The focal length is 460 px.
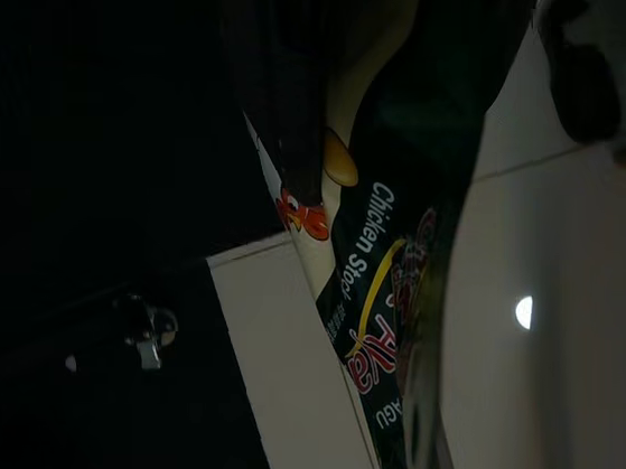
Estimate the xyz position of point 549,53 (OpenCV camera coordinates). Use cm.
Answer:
(32.0, -24.6, 60.9)

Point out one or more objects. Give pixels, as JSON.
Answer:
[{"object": "chicken stock carton", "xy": [380, 298]}]

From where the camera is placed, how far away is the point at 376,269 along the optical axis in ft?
0.321

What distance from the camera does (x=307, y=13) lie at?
0.065 meters

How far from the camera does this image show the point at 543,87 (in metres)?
0.617

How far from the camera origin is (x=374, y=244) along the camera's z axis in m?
0.093

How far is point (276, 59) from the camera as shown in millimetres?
66

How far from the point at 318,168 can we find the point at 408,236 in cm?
2.2

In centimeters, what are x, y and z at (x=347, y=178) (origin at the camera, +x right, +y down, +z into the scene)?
(0.7, -1.1, 8.6)

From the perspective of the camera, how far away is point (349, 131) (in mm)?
79

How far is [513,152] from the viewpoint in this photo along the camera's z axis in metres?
0.623

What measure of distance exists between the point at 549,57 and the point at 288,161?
2.155 feet

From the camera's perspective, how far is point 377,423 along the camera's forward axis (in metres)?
0.124
